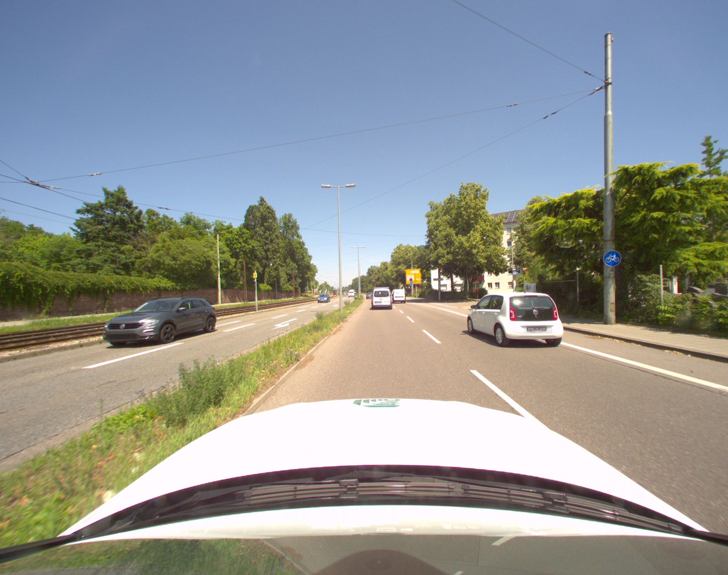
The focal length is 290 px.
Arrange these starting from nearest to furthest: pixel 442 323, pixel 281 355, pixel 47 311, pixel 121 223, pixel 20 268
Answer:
pixel 281 355 < pixel 442 323 < pixel 20 268 < pixel 47 311 < pixel 121 223

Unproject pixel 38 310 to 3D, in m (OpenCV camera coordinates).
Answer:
(-22.42, 1.55, 20.54)

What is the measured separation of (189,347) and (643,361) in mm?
11422

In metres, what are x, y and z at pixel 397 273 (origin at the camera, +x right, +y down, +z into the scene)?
(8.12, -3.42, 69.72)

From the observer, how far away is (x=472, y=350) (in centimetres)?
723

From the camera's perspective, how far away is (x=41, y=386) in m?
5.34

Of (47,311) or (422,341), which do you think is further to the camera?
(47,311)

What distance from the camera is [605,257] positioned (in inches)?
415

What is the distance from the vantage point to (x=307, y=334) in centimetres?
893

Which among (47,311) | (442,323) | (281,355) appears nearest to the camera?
(281,355)

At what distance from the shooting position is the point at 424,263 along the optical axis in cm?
3810

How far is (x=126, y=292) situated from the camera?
2739 cm

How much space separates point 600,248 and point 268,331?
14487mm

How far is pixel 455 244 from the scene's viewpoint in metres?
36.0

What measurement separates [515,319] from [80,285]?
30245 mm

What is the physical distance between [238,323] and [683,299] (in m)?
18.5

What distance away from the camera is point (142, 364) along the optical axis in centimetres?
674

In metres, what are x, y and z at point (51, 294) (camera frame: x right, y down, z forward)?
(-22.12, 0.52, 21.10)

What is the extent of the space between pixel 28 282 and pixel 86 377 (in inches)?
854

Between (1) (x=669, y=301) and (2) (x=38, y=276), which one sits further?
(2) (x=38, y=276)

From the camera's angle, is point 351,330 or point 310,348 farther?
point 351,330

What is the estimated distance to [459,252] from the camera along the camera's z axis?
115 ft

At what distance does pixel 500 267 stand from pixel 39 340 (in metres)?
40.1
